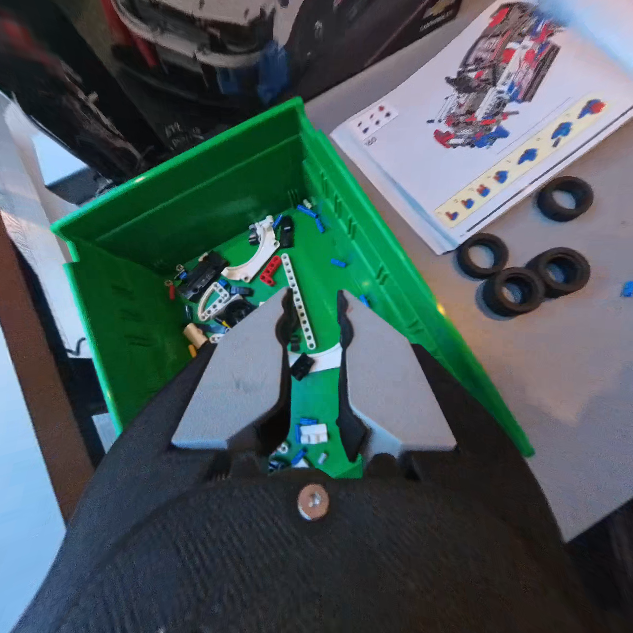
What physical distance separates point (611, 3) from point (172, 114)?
0.451 m

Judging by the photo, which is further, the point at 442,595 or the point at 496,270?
the point at 496,270

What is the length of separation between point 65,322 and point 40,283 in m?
0.054

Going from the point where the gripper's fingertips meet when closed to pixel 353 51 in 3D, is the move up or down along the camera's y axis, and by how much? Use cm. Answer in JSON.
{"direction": "up", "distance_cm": 28.3}

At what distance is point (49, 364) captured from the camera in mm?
234

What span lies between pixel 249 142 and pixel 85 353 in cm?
26.1

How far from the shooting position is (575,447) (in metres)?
0.229

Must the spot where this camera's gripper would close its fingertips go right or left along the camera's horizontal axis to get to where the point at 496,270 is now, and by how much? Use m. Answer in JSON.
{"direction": "right", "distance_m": 0.169}

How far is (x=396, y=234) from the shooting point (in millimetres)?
281

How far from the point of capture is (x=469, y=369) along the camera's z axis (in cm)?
15.6

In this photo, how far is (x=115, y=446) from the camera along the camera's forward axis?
0.205 feet

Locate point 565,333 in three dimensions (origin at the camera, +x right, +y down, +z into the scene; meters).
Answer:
(0.232, 0.016, 0.247)

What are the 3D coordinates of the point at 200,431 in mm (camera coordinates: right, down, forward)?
(-29, 29, 66)

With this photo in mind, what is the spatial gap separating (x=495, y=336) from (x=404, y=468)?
0.241 metres

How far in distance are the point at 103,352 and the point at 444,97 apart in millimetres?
406

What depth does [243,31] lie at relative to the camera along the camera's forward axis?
234 mm

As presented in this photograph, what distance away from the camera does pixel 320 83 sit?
311 millimetres

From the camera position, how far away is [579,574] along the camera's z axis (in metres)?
0.287

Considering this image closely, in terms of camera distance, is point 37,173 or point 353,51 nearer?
point 353,51

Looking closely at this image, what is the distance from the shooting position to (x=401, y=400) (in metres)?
0.074

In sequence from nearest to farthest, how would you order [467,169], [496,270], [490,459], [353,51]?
[490,459]
[496,270]
[467,169]
[353,51]

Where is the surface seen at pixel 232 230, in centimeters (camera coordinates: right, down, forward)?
(-9.0, -9.2, 28.4)

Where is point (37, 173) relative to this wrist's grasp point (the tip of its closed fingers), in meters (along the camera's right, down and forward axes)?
(-0.348, -0.163, 0.179)

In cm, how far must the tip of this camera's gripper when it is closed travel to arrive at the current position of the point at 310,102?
29.8

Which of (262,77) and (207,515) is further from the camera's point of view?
(262,77)

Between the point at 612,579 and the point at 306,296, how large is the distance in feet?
1.433

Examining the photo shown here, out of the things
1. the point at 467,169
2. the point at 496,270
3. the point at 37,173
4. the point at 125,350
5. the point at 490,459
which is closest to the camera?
the point at 490,459
